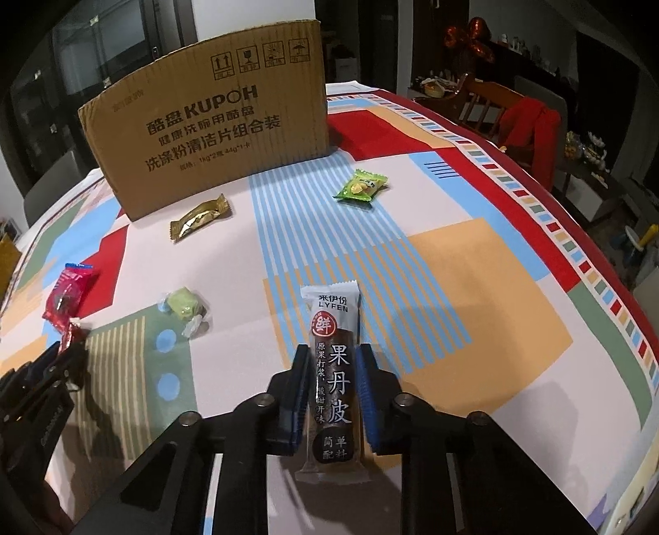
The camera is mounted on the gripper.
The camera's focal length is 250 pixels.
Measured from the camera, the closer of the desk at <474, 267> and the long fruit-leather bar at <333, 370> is the long fruit-leather bar.
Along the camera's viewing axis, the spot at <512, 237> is 6.9 inches out.
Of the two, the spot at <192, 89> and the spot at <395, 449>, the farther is the spot at <192, 89>.
